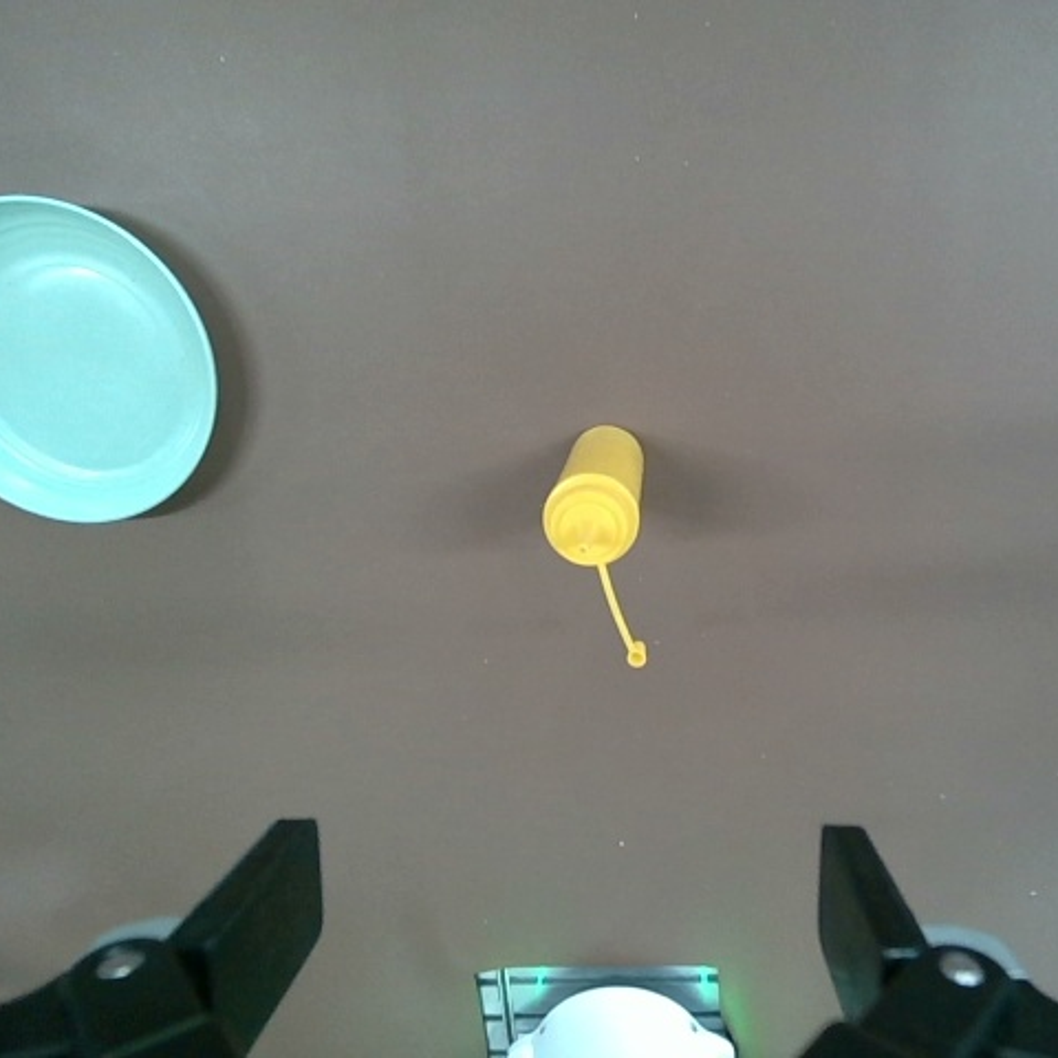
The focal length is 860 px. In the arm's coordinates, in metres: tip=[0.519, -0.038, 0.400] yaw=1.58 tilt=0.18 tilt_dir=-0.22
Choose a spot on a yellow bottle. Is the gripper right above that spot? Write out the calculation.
Yellow bottle: pixel (591, 505)
Where the gripper would land: (627, 497)
Offset right in the picture ≈ -0.017 m
Offset up in the picture ≈ -0.002 m
Picture right, in the arm's axes = (cos(yaw), sin(yaw)) = (cos(1.58), sin(1.58)) = (-0.009, 1.000)
Picture up, in the arm's axes = (-sin(yaw), cos(yaw)) = (-1.000, -0.009)
Move = offset right × picture right + offset up × picture up = -0.017 × (-0.009, 1.000) + (-0.002) × (-1.000, -0.009) = (0.002, -0.017) m
New position = tip + move = (0.519, -0.038) + (0.002, -0.017) = (0.521, -0.055) m
Distance to move = √(0.002² + (-0.017)²) = 0.017 m
Lined up (within 0.02 m)? 0.017 < 0.02, so yes
